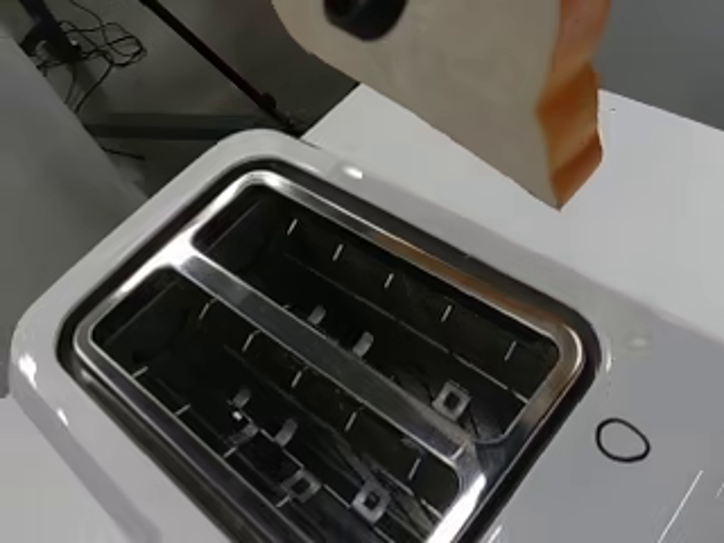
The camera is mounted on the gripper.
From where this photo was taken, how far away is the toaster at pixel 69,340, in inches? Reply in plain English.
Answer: Seen from the camera, the toaster at pixel 69,340 lies at a depth of 9.7 inches.
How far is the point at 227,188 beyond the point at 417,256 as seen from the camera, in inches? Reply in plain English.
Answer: Measured from the camera, the point at 227,188 sits behind the point at 417,256 by 1.6 inches.
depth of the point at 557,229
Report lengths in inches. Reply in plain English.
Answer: The camera depth at the point at 557,229 is 20.1 inches.
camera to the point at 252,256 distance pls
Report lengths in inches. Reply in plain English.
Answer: The point at 252,256 sits 11.2 inches from the camera.
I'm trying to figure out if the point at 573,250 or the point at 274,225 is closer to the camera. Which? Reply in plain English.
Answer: Measured from the camera, the closer of the point at 573,250 and the point at 274,225 is the point at 274,225.
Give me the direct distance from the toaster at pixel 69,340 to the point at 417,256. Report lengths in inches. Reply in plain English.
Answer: The direct distance between the toaster at pixel 69,340 and the point at 417,256 works out to 5.0 inches.
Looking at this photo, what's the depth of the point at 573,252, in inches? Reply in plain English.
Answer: The camera depth at the point at 573,252 is 19.5 inches.
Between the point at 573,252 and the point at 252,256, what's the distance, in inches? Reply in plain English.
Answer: The direct distance between the point at 573,252 and the point at 252,256 works out to 11.3 inches.
